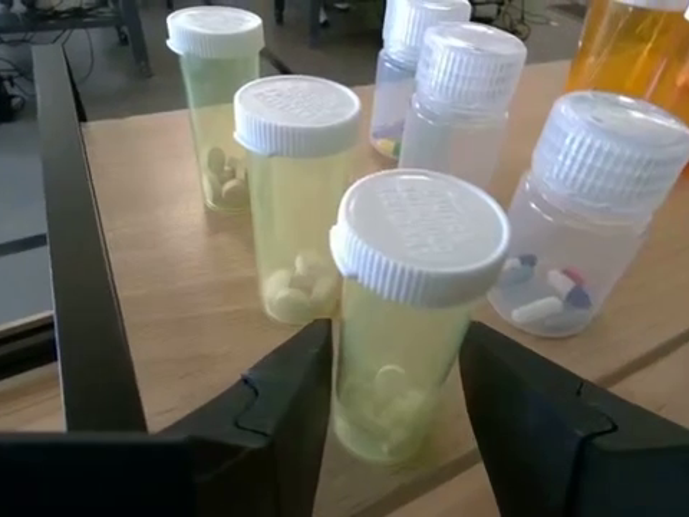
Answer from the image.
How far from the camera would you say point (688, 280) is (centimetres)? Around 15.8 centimetres
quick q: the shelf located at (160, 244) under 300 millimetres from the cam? Yes
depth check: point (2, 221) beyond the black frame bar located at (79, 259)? Yes
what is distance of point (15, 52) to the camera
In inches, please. Around 85.9 inches
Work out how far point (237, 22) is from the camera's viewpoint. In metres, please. Around 0.137 metres
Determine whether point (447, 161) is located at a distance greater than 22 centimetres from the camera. No
